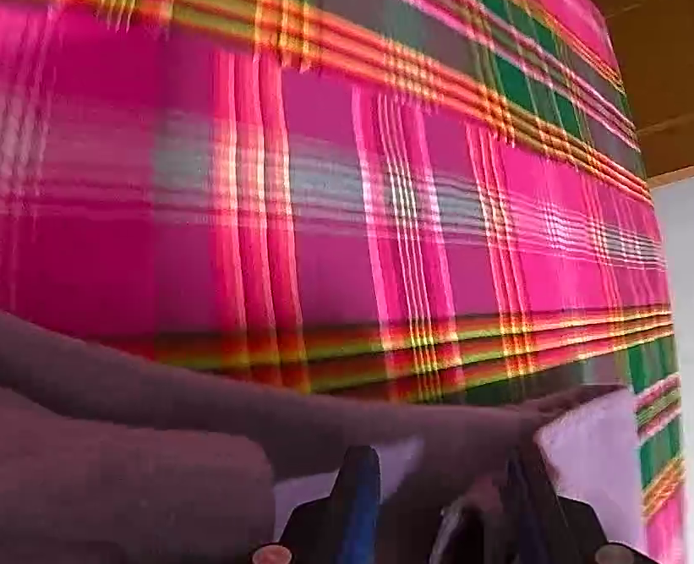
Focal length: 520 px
<question>Which is further into the scene, the plaid sheet at 199,110 or the spot at 662,306?
[a] the spot at 662,306 [b] the plaid sheet at 199,110</question>
<answer>a</answer>
<question>What distance separates the plaid sheet at 199,110 from the spot at 310,73?
[a] 19 millimetres [b] 55 millimetres [c] 33 millimetres [d] 92 millimetres</question>
<answer>b</answer>
<question>Okay, how far behind the spot at 49,184 does the spot at 648,360 sit?
[a] 170 millimetres [b] 253 millimetres</question>
<answer>b</answer>
<question>Guess how far the spot at 219,204 is from the lens.
[a] 157 millimetres [b] 342 millimetres [c] 1624 millimetres [d] 745 millimetres</question>
<answer>a</answer>
<question>Is the spot at 310,73 nearer to the camera than the spot at 144,556, or the other way round?
[a] the spot at 144,556 [b] the spot at 310,73</question>
<answer>a</answer>
